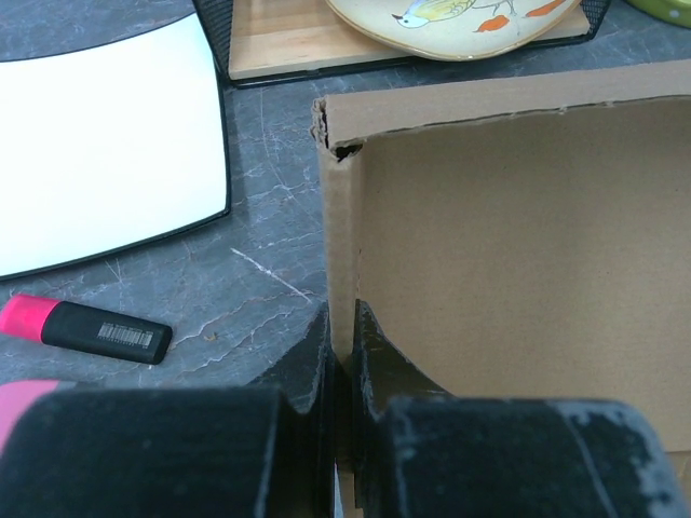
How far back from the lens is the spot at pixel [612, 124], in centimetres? 14.7 cm
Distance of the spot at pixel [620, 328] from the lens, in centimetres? 17.6 cm
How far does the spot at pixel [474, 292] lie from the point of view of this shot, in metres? 0.166 m
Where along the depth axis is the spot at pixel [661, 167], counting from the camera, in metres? 0.156 m
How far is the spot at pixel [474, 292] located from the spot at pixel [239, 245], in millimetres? 169 mm
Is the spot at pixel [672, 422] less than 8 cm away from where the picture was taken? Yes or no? No
